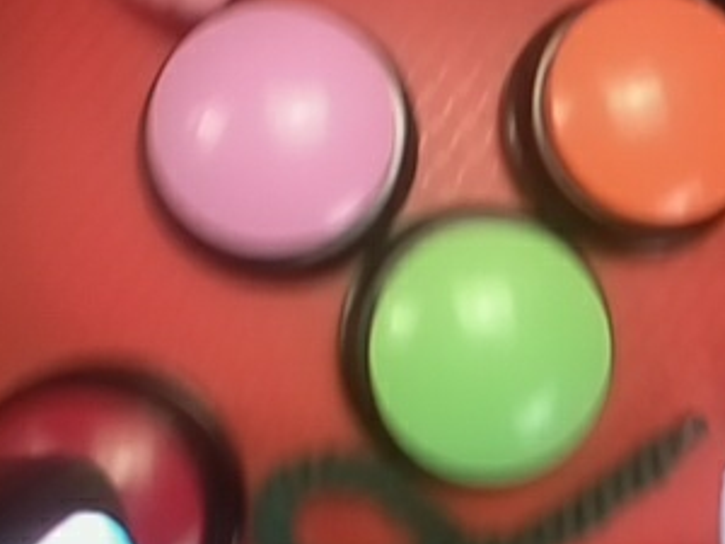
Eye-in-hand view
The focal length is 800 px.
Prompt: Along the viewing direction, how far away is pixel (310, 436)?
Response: 0.251 metres

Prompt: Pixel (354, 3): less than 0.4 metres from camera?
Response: yes

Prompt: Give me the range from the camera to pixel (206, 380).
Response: 0.252 metres

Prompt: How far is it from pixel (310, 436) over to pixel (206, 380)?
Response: 0.036 metres

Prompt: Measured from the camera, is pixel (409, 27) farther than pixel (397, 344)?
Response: yes

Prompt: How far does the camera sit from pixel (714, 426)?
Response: 0.256 metres

